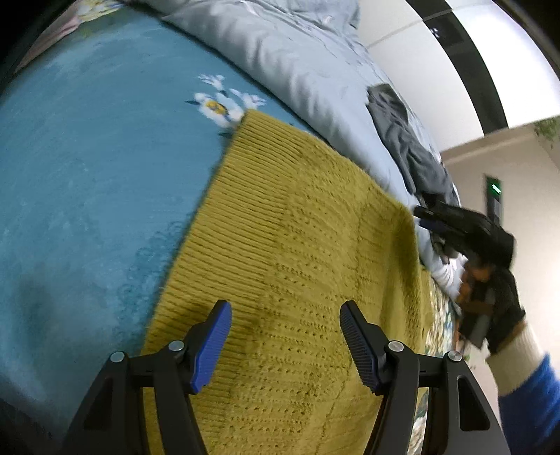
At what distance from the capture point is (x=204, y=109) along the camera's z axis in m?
0.169

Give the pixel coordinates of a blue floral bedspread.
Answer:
(90, 182)

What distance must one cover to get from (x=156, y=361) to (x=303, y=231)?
0.470 feet

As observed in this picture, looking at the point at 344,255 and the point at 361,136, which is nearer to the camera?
the point at 344,255

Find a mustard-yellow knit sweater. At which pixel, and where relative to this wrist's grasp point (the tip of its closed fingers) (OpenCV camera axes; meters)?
(298, 265), offset (0.013, -0.017, 0.037)

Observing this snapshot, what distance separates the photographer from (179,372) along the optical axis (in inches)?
2.36

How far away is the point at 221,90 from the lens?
0.186m

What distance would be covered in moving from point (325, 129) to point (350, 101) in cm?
9.9

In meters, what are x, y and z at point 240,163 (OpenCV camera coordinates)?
(-0.034, -0.065, 0.168)

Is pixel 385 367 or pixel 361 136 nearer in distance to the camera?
pixel 385 367

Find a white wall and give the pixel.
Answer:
(525, 195)

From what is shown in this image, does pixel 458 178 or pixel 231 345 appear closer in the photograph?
pixel 231 345

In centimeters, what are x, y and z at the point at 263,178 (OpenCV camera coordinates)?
(-1.5, -5.3, 17.3)

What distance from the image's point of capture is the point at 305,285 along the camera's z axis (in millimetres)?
167

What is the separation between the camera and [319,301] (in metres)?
0.171

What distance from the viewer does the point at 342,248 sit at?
0.196 m

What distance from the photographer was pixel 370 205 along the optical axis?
0.745ft

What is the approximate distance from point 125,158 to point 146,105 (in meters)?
0.059

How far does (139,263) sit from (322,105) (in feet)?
0.885

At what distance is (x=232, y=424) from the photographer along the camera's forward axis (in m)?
0.107
